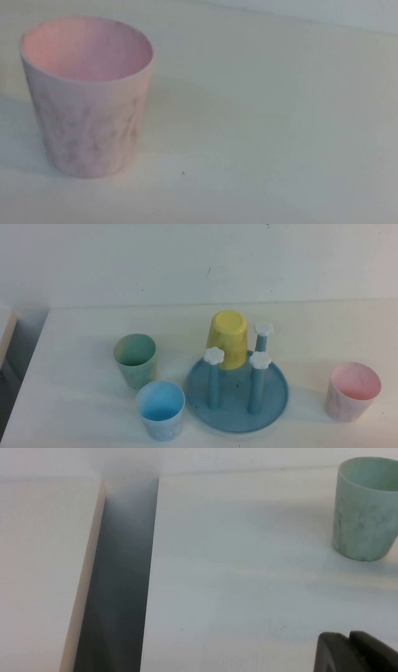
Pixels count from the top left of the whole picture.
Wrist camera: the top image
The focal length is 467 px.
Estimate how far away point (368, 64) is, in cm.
52.6
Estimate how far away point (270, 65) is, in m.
0.487
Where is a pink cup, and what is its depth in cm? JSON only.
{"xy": [88, 96], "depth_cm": 26.3}
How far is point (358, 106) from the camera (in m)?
0.458
